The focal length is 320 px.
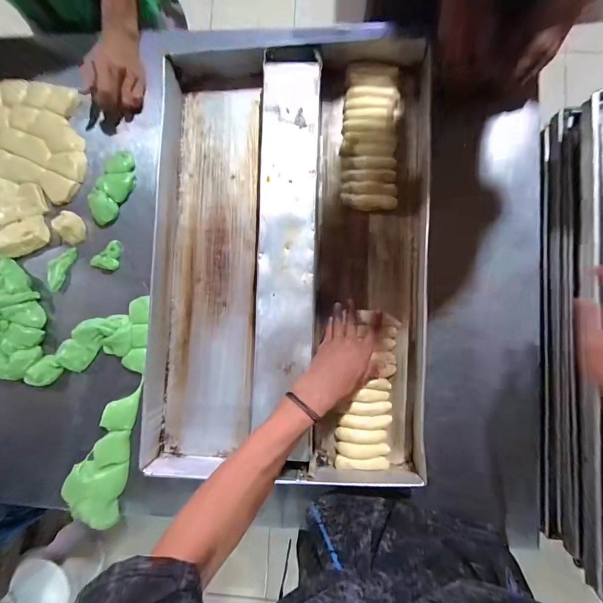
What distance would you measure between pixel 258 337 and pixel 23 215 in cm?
53.0

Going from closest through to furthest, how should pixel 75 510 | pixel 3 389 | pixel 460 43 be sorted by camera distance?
pixel 460 43 → pixel 75 510 → pixel 3 389

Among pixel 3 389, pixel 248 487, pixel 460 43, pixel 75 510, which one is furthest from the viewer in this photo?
pixel 3 389

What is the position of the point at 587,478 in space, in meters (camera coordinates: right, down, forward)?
(0.415, 0.257, 0.461)

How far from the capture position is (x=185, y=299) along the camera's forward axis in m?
0.575

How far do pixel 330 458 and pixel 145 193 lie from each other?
0.594 metres

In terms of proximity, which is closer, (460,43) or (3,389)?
(460,43)

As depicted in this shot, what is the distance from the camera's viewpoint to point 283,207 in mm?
511

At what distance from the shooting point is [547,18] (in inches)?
17.57

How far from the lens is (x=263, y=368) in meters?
0.498

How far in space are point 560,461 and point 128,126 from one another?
977mm

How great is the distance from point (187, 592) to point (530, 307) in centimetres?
60.6

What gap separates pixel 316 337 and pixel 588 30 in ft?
6.943

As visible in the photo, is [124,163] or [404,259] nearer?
[404,259]

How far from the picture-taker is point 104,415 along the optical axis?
55.7 cm

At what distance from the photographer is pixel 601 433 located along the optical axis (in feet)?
1.428

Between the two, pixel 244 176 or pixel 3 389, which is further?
pixel 3 389

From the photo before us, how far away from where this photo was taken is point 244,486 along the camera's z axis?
14.40 inches

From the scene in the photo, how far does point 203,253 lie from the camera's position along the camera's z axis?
58.1 centimetres

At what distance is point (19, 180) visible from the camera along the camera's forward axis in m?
0.605

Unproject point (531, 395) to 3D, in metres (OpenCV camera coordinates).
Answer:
(0.378, 0.155, 0.522)

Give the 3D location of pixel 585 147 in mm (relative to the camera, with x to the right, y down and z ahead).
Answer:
(422, -229, 473)

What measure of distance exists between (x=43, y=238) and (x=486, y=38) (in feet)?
2.689
